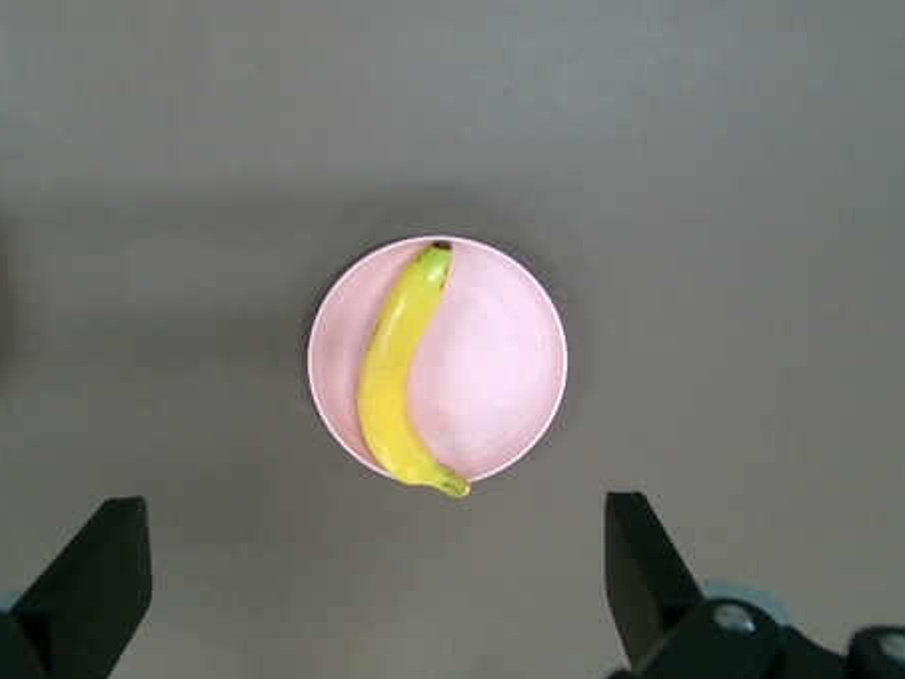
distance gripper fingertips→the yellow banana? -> 16.7 inches.
